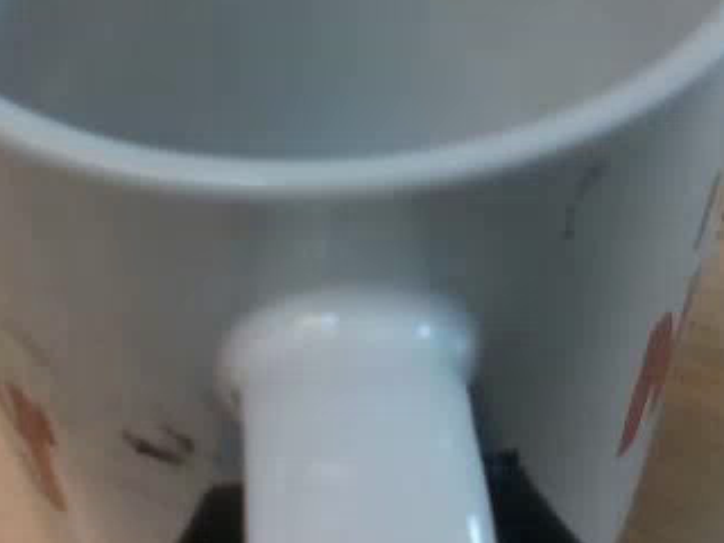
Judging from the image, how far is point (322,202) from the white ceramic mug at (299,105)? It comes to 8.7 cm.
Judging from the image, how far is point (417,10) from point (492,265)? It comes to 7.4 cm.
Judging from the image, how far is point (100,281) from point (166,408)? It comes to 1.6 cm.
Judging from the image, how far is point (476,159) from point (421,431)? It comes to 2.0 cm.
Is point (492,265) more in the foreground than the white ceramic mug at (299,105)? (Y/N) Y
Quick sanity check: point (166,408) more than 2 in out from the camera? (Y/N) Y
